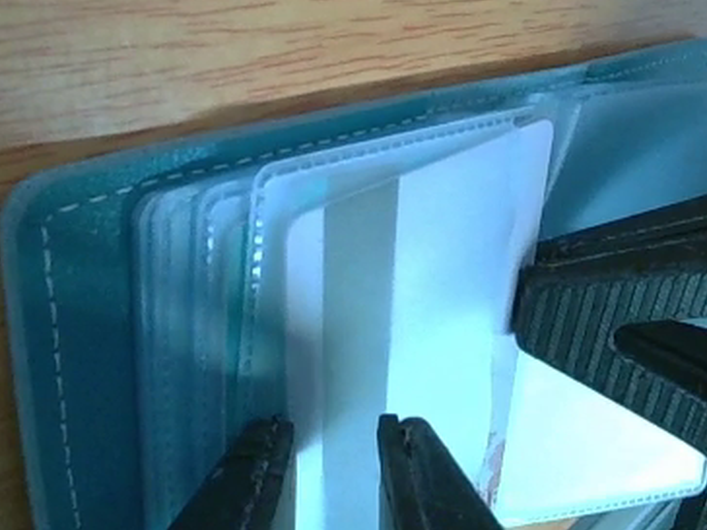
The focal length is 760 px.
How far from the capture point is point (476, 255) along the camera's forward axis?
118 mm

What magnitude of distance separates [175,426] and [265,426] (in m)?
0.01

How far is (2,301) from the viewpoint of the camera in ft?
0.24

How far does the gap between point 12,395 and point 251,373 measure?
1.06 inches

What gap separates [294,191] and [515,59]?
2.04 inches

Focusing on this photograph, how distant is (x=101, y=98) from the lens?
0.235ft

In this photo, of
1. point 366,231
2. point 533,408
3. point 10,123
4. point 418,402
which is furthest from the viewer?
point 533,408

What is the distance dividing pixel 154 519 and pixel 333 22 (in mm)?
64

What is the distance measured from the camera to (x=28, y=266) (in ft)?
0.23

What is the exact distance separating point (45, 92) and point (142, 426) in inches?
1.55

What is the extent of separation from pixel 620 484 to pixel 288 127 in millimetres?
123

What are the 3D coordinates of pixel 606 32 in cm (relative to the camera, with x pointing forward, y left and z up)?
(13.6, -4.6, 4.3)

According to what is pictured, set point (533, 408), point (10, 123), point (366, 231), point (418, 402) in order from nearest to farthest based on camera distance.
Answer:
point (10, 123) → point (366, 231) → point (418, 402) → point (533, 408)

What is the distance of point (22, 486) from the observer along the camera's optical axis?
0.09 metres

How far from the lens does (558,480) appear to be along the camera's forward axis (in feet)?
0.54

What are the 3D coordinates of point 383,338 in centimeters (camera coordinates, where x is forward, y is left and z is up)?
(10.9, -0.4, -1.0)

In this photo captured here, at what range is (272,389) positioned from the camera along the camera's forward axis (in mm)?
96

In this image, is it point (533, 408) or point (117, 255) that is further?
point (533, 408)

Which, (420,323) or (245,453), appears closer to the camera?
(245,453)

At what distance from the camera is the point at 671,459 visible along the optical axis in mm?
172

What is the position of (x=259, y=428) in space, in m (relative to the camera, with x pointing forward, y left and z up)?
(0.090, 0.011, -0.019)

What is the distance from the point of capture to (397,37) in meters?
0.10

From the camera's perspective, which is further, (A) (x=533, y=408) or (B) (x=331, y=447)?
(A) (x=533, y=408)
